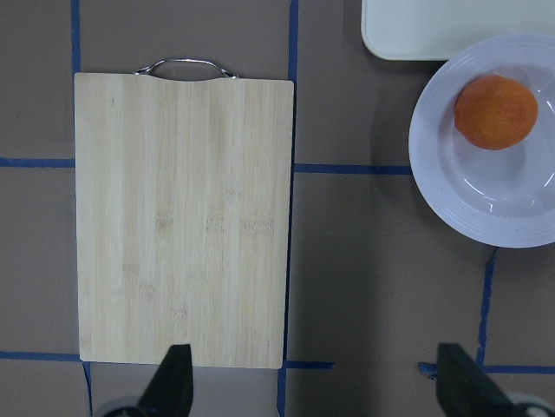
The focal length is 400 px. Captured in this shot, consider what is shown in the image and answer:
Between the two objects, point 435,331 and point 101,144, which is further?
point 435,331

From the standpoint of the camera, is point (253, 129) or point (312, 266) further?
point (312, 266)

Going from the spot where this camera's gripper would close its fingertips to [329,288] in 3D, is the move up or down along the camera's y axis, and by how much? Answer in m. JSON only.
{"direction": "down", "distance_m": 0.037}

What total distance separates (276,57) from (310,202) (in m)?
0.16

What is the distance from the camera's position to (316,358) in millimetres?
484

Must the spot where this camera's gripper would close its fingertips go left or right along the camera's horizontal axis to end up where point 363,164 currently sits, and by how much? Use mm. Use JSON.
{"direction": "right", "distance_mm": 82}

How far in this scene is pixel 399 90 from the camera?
44.7 centimetres

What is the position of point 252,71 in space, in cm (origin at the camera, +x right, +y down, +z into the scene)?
(-3.1, -14.9, 44.1)

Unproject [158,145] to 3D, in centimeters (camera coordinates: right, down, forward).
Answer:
(-13.3, -6.8, 43.5)

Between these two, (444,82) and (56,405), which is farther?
(56,405)

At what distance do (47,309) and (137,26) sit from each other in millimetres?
342

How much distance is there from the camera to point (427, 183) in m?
0.43

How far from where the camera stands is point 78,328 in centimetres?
47.7

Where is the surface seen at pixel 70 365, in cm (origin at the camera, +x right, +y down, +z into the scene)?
(-25.5, 19.0, 48.4)

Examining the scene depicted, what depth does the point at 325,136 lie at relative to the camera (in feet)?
1.48

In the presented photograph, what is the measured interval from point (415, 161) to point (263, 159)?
164mm

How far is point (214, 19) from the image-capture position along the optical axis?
1.424 feet

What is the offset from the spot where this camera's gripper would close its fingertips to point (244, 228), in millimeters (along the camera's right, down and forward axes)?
(-54, -35, 289)

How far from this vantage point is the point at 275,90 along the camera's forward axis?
1.417ft

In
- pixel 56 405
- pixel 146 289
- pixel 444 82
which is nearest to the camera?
pixel 444 82

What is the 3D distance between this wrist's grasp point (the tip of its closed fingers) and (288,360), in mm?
347

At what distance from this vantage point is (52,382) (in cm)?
48.7

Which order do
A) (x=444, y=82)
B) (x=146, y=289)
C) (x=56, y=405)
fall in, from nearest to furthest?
(x=444, y=82) → (x=146, y=289) → (x=56, y=405)

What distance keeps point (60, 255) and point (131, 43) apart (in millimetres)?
254

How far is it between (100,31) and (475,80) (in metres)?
0.40

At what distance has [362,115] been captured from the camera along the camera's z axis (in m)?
0.45

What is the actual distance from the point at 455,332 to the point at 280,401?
229mm
